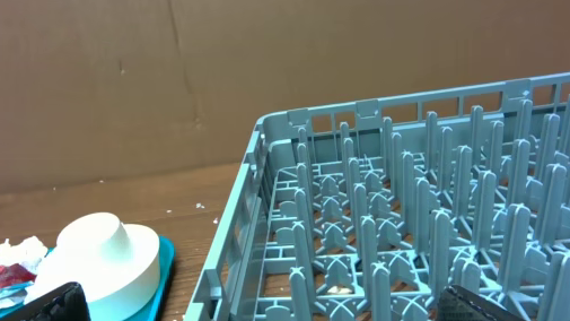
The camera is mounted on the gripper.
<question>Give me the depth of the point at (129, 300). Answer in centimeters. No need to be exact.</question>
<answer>32 centimeters.</answer>
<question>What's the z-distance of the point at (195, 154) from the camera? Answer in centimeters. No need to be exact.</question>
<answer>64 centimeters.</answer>
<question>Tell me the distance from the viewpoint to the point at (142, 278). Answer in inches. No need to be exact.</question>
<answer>13 inches.</answer>
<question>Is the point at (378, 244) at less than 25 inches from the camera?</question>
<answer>Yes.</answer>
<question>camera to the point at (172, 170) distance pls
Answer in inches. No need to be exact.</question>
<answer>26 inches.</answer>
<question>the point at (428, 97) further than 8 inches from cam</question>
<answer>Yes.</answer>
